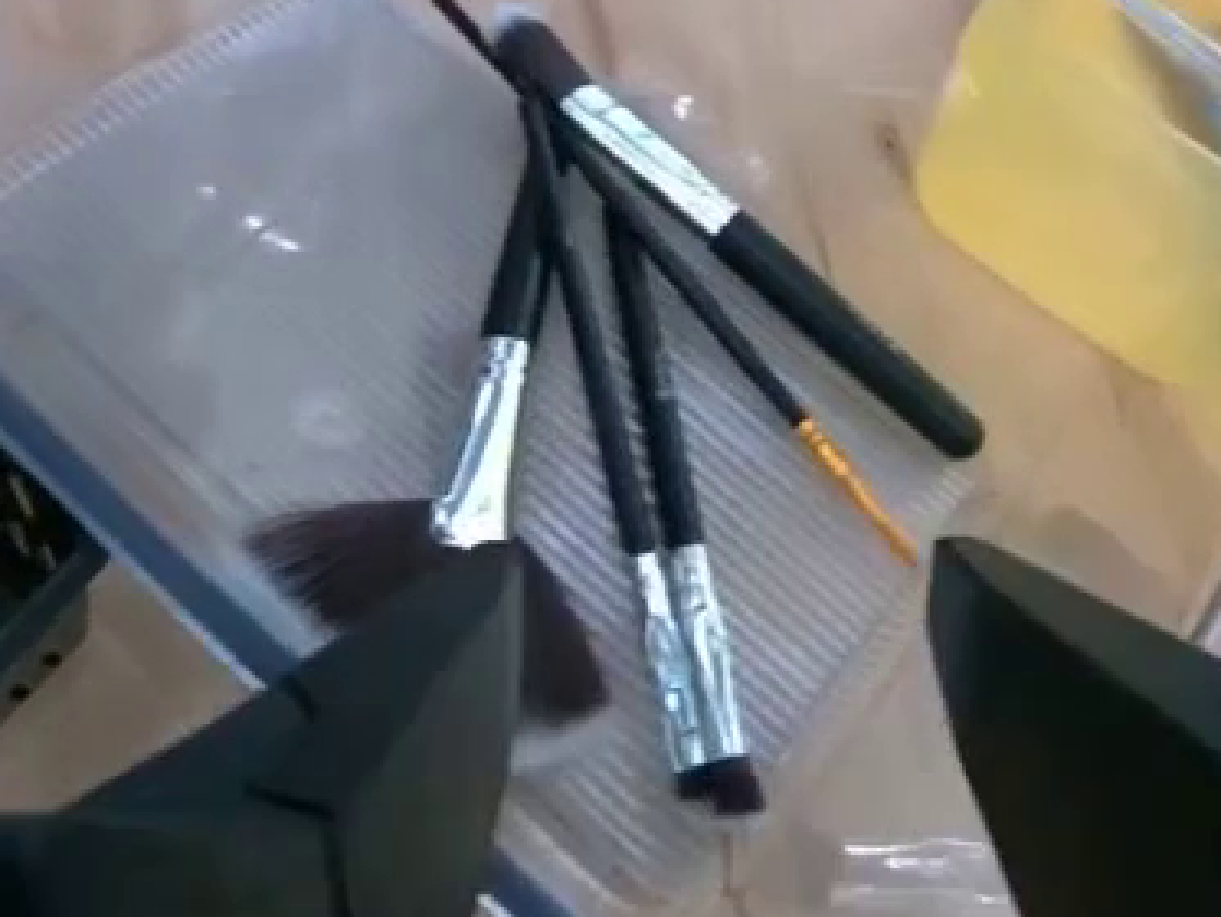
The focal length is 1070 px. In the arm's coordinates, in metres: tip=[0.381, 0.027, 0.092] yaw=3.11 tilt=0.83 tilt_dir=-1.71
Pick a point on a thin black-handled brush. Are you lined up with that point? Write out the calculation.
Thin black-handled brush: at (725, 781)
Going straight down, the gripper lands at: (642, 764)
Offset right in the picture ≈ 0.016 m
Offset up in the picture ≈ -0.002 m
Picture right, in the arm's axes = (cos(yaw), sin(yaw)) = (cos(3.11), sin(3.11)) = (-1.000, 0.032)
Picture up, in the arm's axes = (-sin(yaw), cos(yaw)) = (-0.032, -1.000)
Move = offset right · picture right + offset up · picture up = 0.016 · (-1.000, 0.032) + (-0.002) · (-0.032, -1.000) = (-0.016, 0.003) m
Target = tip + move = (0.381, 0.027) + (-0.016, 0.003) = (0.365, 0.030) m
Length of the move = √((-0.016)² + 0.003²) = 0.016 m
Lined up (within 0.02 m)? 0.016 < 0.02, so yes
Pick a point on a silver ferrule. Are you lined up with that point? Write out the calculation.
Silver ferrule: at (695, 597)
Going straight down, the gripper lands at: (642, 764)
Offset right in the picture ≈ 0.010 m
Offset up in the picture ≈ 0.033 m
Picture right, in the arm's axes = (cos(yaw), sin(yaw)) = (cos(3.11), sin(3.11)) = (-1.000, 0.032)
Picture up, in the arm's axes = (-sin(yaw), cos(yaw)) = (-0.032, -1.000)
Move = offset right · picture right + offset up · picture up = 0.010 · (-1.000, 0.032) + 0.033 · (-0.032, -1.000) = (-0.011, -0.033) m
Target = tip + move = (0.381, 0.027) + (-0.011, -0.033) = (0.370, -0.006) m
Length of the move = √((-0.011)² + (-0.033)²) = 0.035 m
Lined up (within 0.02 m)? 0.035 ≥ 0.02, so no
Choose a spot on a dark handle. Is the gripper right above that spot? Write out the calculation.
Dark handle: at (754, 253)
Going straight down, the gripper lands at: (642, 764)
Offset right in the picture ≈ 0.024 m
Offset up in the picture ≈ 0.113 m
Picture right, in the arm's axes = (cos(yaw), sin(yaw)) = (cos(3.11), sin(3.11)) = (-1.000, 0.032)
Picture up, in the arm's axes = (-sin(yaw), cos(yaw)) = (-0.032, -1.000)
Move = offset right · picture right + offset up · picture up = 0.024 · (-1.000, 0.032) + 0.113 · (-0.032, -1.000) = (-0.028, -0.112) m
Target = tip + move = (0.381, 0.027) + (-0.028, -0.112) = (0.353, -0.085) m
Length of the move = √((-0.028)² + (-0.112)²) = 0.115 m
Lined up (within 0.02 m)? 0.115 ≥ 0.02, so no
